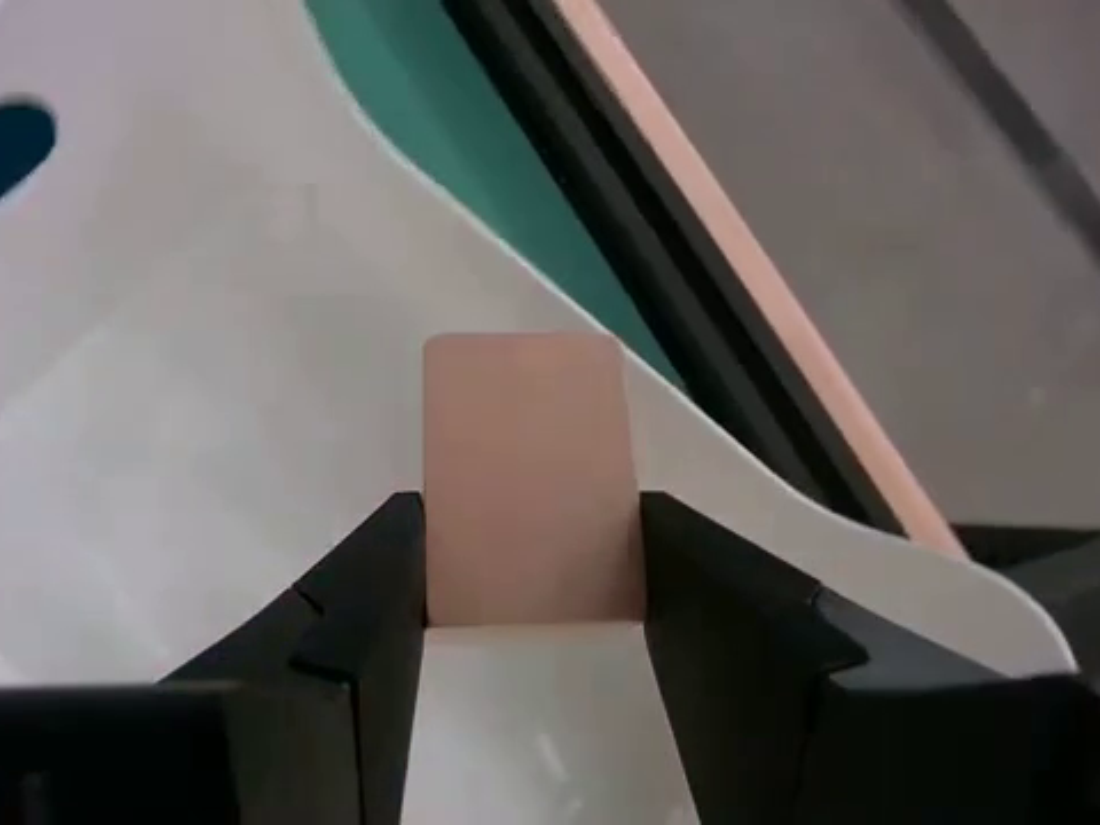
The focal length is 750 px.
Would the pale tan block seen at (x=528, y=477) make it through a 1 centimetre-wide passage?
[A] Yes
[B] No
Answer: [B] No
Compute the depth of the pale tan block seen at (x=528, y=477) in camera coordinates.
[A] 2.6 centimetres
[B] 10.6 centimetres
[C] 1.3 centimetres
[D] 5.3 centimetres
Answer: [B] 10.6 centimetres
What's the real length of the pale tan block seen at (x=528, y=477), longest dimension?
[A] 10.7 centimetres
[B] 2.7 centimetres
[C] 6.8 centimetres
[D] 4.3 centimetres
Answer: [D] 4.3 centimetres
